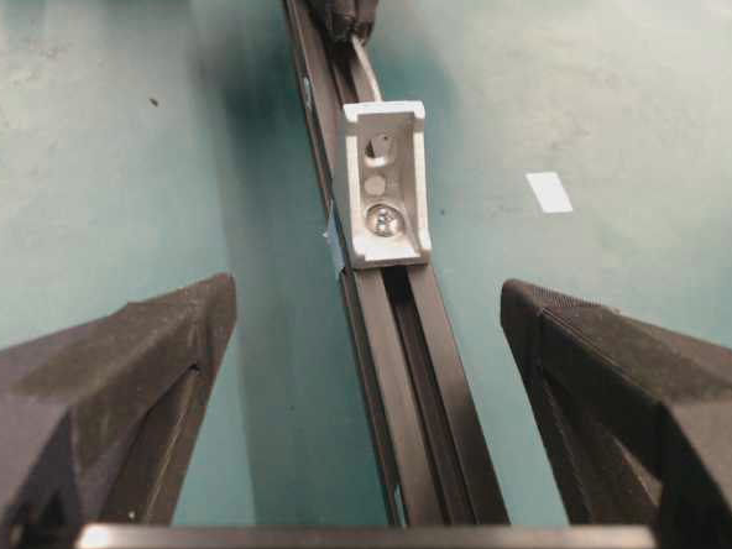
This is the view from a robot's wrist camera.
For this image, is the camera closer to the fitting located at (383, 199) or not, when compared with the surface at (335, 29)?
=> yes
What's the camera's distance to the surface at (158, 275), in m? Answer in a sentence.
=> The surface at (158, 275) has a depth from the camera of 0.223 meters.
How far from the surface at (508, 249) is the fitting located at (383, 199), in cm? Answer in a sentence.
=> Between the fitting located at (383, 199) and the surface at (508, 249), the distance is 6.5 centimeters.
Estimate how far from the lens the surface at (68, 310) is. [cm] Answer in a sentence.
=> The surface at (68, 310) is at a depth of 21.2 centimeters.
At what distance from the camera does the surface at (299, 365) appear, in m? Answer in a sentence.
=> In this image, the depth of the surface at (299, 365) is roughly 0.210 meters.
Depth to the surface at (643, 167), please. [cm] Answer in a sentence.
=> In camera coordinates, the surface at (643, 167) has a depth of 27.4 centimeters.
